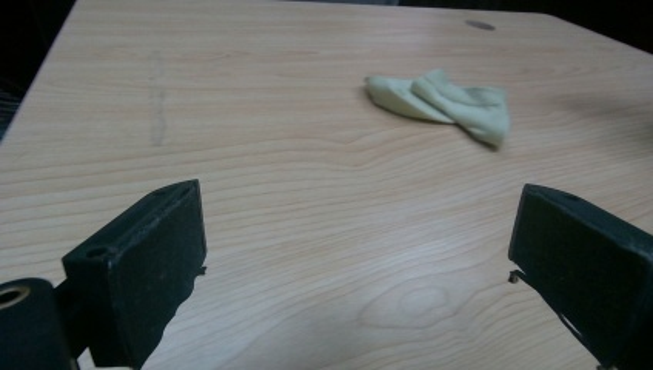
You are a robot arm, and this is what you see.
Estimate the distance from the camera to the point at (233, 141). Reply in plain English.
The point at (233, 141) appears at a camera distance of 0.218 meters.
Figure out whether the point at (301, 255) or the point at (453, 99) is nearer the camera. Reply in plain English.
Looking at the point at (453, 99) and the point at (301, 255), the camera sits closer to the point at (301, 255).
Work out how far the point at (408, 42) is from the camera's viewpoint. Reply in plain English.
The point at (408, 42) lies at roughly 0.421 meters from the camera.
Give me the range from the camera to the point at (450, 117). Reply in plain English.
Seen from the camera, the point at (450, 117) lies at a depth of 0.273 meters.
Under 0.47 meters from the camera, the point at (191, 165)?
yes
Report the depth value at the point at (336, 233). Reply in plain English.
From where the picture was taken, the point at (336, 233) is about 0.171 meters away.
